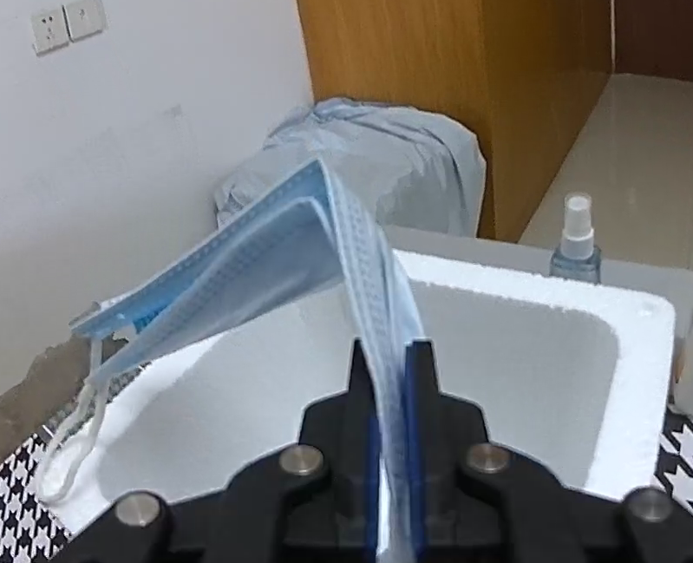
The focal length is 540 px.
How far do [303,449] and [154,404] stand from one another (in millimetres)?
122

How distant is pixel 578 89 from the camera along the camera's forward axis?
7.470 ft

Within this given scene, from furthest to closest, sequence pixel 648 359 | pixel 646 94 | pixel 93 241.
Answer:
pixel 646 94, pixel 93 241, pixel 648 359

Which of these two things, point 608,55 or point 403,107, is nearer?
point 403,107

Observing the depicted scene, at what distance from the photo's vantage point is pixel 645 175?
2.018m

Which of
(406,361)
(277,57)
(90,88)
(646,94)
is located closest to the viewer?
(406,361)

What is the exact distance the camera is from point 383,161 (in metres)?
1.273

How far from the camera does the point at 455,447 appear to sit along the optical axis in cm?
8.6

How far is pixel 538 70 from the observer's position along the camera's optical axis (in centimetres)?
166.0

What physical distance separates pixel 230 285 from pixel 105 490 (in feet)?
0.297

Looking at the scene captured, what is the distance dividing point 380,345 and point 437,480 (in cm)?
3.5

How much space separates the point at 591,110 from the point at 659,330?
292.9cm

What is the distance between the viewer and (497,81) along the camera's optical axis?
1363 mm

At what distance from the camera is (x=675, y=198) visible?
1.830 metres

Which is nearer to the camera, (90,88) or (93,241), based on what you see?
(90,88)

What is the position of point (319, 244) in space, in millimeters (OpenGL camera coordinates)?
(-7, 9, -130)

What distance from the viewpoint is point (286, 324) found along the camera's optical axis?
24.2cm

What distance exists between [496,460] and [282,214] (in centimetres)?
7.6

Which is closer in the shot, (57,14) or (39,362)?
(57,14)

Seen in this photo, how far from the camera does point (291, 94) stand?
155.9cm

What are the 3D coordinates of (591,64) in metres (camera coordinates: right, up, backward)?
(1.333, 1.166, -2.511)

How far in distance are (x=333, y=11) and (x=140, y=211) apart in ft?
2.612

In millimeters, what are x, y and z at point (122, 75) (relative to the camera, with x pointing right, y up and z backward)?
(-522, 454, -1074)
